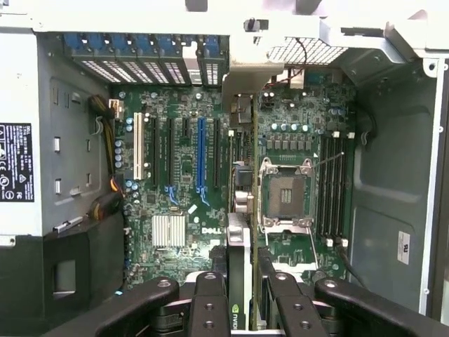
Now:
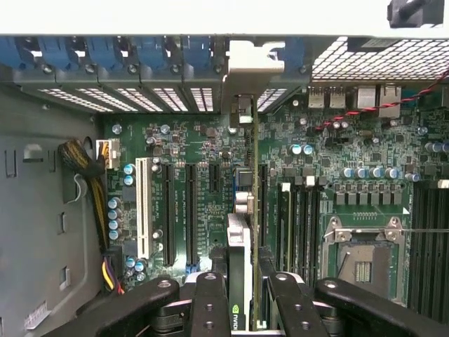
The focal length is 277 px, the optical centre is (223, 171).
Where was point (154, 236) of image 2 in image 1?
[145, 165]
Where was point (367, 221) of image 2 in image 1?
[289, 161]
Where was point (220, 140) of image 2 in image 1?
[190, 103]
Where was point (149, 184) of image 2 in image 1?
[142, 131]
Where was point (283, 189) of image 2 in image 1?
[229, 135]
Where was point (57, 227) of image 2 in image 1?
[85, 148]
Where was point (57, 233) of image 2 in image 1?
[85, 151]
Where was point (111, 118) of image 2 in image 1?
[118, 87]
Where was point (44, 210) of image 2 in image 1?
[80, 133]
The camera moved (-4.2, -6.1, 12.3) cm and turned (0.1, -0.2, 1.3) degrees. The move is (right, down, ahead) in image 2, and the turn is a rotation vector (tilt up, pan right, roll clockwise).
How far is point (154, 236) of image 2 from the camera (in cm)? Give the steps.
In image 1: (145, 165)
Lens distortion: small
Corrected for the turn = (145, 165) rotated by (-0.1, 0.2, -1.3) degrees = (146, 167)
Shift in y = 167 - 236 = -69 px
Pixels from centre = 167 - 171 = -4 px
Depth = (focal length * move down - pixels from centre * move ahead) / shift = (277 * (-6.1) - (-4) * 12.3) / (-69) = (-1689.7 - (-49.2)) / (-69) = -1640.5 / (-69) = 23.8 cm
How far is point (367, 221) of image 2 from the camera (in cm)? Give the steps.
In image 1: (289, 161)
Lens distortion: small
Corrected for the turn = (289, 161) rotated by (-0.1, 0.2, -1.3) degrees = (290, 160)
Shift in x = 290 - 367 = -77 px
Pixels from centre = 290 - 223 = 67 px
Depth = (focal length * move right - pixels from centre * move ahead) / shift = (277 * (-4.2) - 67 * 12.3) / (-77) = (-1163.4 - 824.1) / (-77) = -1987.5 / (-77) = 25.8 cm
